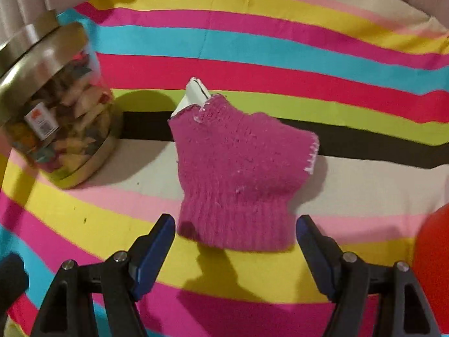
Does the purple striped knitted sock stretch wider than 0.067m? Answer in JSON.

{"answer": true}

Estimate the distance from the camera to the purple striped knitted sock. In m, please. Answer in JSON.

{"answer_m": 0.132}

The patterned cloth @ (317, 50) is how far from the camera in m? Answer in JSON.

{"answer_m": 0.274}

